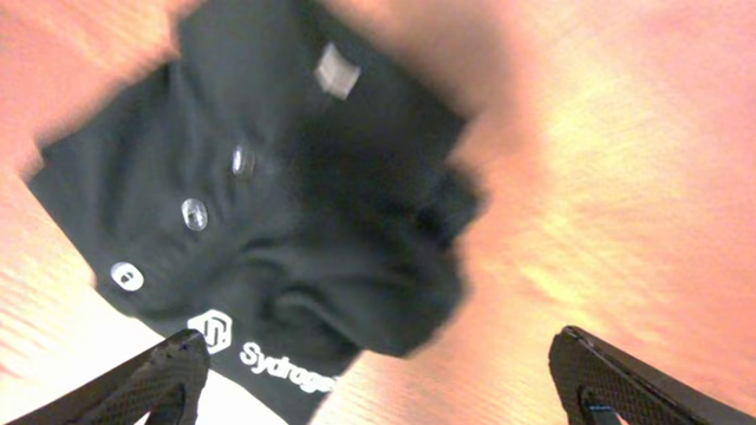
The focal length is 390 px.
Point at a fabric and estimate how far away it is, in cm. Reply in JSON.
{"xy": [258, 201], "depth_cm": 25.1}
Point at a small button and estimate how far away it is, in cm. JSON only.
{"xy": [126, 276], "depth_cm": 23.8}
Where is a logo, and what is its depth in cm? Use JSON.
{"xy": [210, 324], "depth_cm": 24.5}
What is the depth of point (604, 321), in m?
0.29
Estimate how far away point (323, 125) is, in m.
0.26
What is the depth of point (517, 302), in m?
0.28
